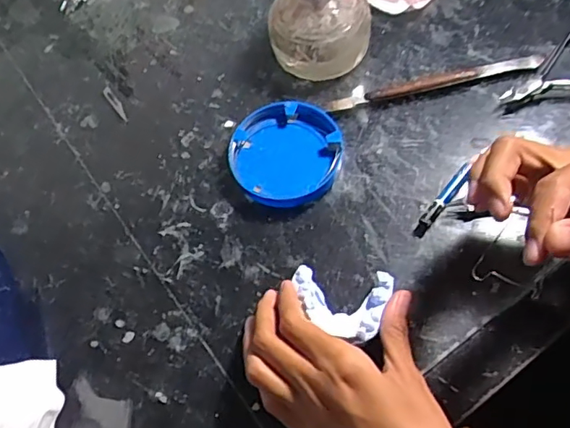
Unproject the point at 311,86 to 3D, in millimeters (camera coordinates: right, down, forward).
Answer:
(20, -98, 427)

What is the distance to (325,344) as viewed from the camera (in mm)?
295

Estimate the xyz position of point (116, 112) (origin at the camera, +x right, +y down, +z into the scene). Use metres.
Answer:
(-0.133, -0.080, 0.438)

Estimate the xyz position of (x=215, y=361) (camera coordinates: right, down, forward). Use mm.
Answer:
(-44, 92, 347)

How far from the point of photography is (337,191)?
0.385 meters

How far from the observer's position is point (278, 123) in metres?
0.411

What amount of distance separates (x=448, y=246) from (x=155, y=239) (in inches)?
7.81

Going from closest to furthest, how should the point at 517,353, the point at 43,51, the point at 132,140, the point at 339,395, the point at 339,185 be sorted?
the point at 339,395
the point at 517,353
the point at 339,185
the point at 132,140
the point at 43,51

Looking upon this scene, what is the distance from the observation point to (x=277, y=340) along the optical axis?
0.310 metres

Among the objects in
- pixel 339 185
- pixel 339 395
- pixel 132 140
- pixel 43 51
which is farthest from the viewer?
pixel 43 51

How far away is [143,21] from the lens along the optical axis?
18.82 inches

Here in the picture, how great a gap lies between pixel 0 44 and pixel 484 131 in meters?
0.408

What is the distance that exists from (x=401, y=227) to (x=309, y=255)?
0.209ft

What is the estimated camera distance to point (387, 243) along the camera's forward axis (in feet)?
1.196

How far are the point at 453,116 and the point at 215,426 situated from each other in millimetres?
265

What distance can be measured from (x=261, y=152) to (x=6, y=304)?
205mm

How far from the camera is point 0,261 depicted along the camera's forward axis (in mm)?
395

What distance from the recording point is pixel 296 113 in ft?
1.344

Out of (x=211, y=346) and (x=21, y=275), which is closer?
(x=211, y=346)

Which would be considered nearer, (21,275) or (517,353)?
(517,353)

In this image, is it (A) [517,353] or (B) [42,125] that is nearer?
(A) [517,353]

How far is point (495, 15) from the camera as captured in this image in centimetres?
43.4

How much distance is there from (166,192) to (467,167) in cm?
21.2
